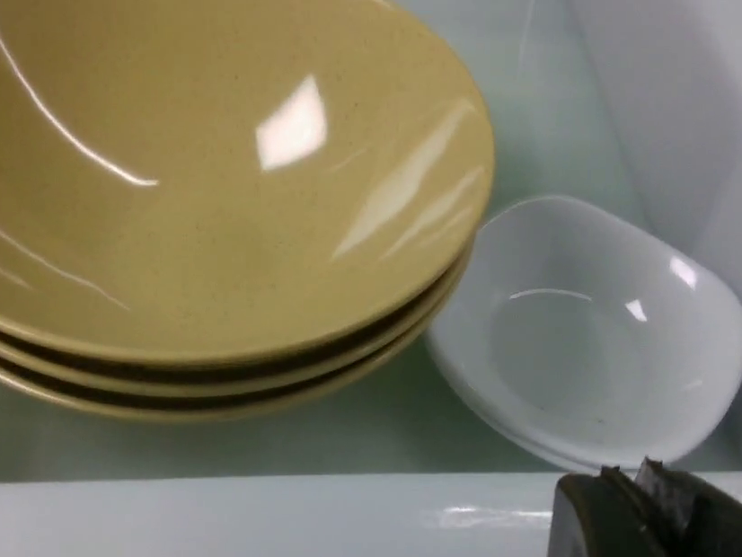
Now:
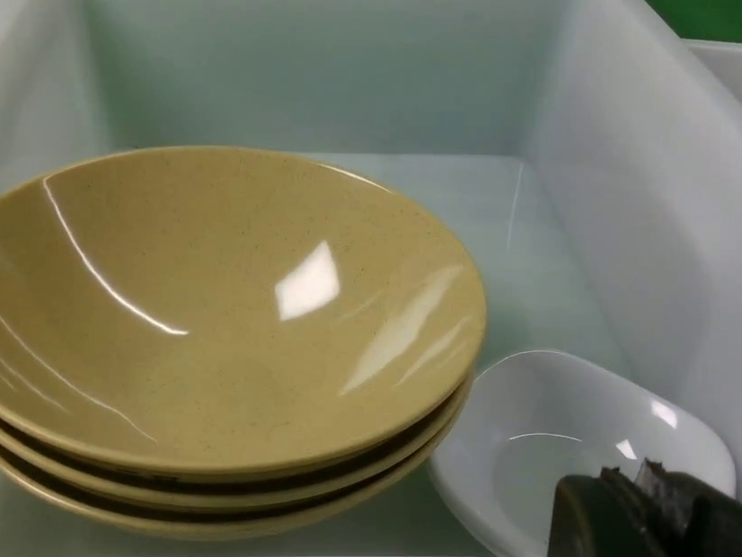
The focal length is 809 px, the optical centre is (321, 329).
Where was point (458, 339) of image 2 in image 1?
[463, 196]
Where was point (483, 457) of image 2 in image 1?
[483, 318]
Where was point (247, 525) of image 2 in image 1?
[227, 412]
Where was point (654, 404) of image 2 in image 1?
[671, 260]
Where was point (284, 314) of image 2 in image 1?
[268, 160]
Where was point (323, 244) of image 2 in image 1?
[311, 74]
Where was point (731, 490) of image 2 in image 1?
out of view
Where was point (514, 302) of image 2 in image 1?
[523, 136]
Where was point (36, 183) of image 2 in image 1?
out of view
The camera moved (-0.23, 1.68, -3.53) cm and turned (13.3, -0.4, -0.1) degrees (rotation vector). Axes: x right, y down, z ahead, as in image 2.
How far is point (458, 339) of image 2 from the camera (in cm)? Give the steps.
In image 1: (463, 196)
Lens distortion: small
Corrected for the turn = (463, 196) rotated by (-13.3, 0.4, 0.1) degrees = (467, 385)
Shift in y = 385 − 339 = 46 px
Pixels from centre = 385 − 329 = 56 px
Depth = (focal length × move down − pixels from centre × move ahead) ÷ shift = (809 × 1.68 − 56 × (-3.53)) ÷ 46 = (1359.12 − (-197.68)) ÷ 46 = 1556.8 ÷ 46 = 33.8 cm
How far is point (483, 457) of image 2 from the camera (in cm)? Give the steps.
In image 1: (483, 318)
Lens distortion: small
Corrected for the turn = (483, 318) rotated by (-13.3, 0.4, 0.1) degrees = (493, 509)
Shift in y = 509 − 457 = 52 px
Pixels from centre = 509 − 329 = 180 px
Depth = (focal length × move down − pixels from centre × move ahead) ÷ shift = (809 × 1.68 − 180 × (-3.53)) ÷ 52 = (1359.12 − (-635.4)) ÷ 52 = 1994.52 ÷ 52 = 38.4 cm
